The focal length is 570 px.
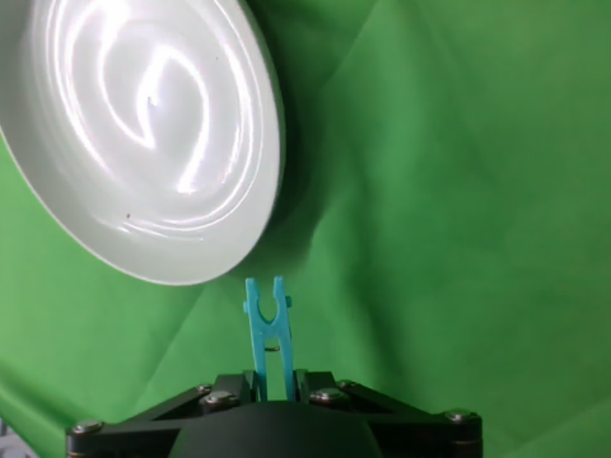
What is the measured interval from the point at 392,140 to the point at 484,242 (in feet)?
0.194

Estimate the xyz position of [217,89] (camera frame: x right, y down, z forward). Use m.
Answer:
(-0.043, -0.068, 0.280)

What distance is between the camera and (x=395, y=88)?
0.241 m

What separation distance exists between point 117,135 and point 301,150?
11.9 centimetres

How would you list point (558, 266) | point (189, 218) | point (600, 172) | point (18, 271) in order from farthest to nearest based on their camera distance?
point (18, 271) → point (189, 218) → point (558, 266) → point (600, 172)

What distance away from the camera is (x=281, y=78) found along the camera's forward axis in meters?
0.265

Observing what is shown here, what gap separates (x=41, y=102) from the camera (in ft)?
1.100

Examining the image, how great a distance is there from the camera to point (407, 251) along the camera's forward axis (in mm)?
272

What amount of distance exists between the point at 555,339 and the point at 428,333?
0.057 metres

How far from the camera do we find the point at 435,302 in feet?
0.906

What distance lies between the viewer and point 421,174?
252mm

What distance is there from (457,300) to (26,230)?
0.322 meters

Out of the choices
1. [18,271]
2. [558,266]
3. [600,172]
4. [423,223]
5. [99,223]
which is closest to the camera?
[600,172]

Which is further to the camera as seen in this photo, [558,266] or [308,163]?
[308,163]

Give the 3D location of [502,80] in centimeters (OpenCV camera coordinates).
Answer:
(7.4, -5.6, 22.0)

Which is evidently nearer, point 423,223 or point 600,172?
point 600,172

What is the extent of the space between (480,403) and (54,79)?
0.292 m

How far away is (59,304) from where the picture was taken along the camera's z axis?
1.468ft

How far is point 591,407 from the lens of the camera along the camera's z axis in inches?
10.26

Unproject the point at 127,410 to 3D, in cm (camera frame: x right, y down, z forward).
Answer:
(-14.4, 14.7, 46.3)

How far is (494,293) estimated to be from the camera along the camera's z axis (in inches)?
10.22

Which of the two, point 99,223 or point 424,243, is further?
point 99,223

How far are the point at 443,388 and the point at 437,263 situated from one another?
0.235ft
